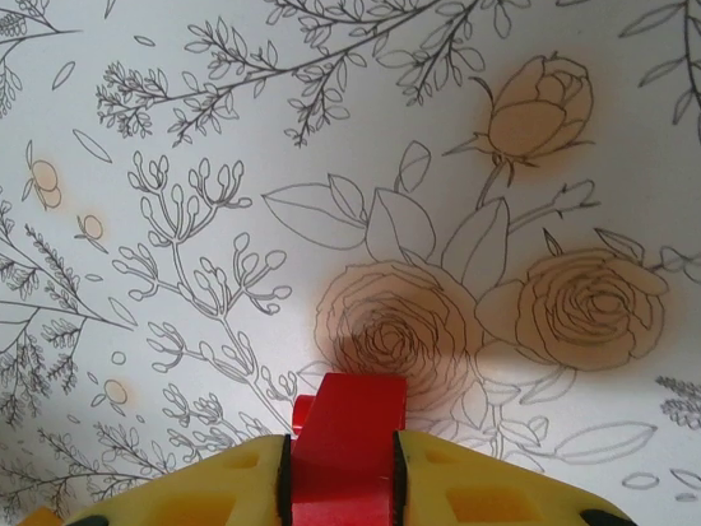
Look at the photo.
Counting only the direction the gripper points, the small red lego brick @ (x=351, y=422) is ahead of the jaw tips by 0.008 metres.
